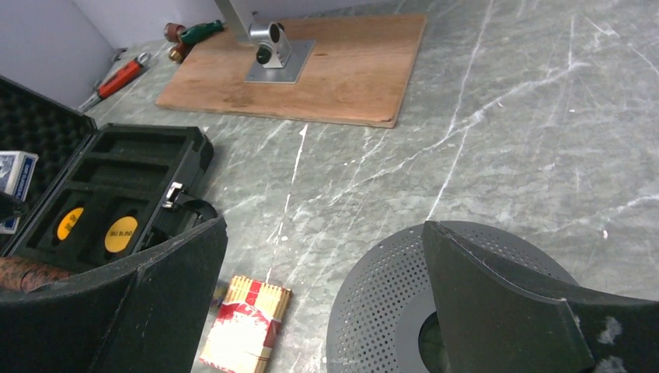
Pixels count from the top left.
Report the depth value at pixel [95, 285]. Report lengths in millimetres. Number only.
75
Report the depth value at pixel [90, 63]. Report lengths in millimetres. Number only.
758
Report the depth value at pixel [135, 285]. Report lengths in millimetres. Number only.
84
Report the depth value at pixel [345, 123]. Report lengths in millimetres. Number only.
469
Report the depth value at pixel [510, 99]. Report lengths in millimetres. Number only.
421
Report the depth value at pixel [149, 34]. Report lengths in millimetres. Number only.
758
